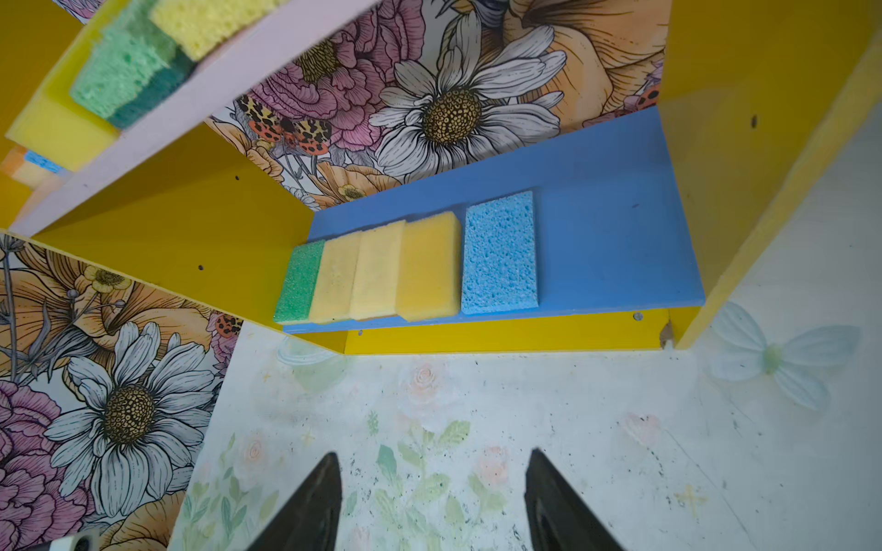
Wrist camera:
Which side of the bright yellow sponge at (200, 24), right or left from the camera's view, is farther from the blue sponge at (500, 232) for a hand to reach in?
Left.
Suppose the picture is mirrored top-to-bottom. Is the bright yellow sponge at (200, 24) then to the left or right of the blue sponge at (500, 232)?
Left.
